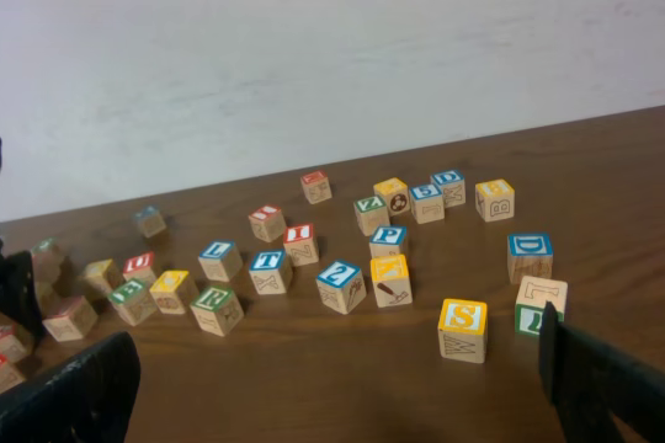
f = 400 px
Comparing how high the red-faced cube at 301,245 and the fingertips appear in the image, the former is higher.
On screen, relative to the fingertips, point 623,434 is lower.
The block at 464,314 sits 206 millimeters from the gripper's fingertips.
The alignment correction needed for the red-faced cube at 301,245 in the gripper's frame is 35 millimeters to the left and 119 millimeters down.
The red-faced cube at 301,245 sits 310 millimeters from the gripper's fingertips.
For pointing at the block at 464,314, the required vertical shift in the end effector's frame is down.
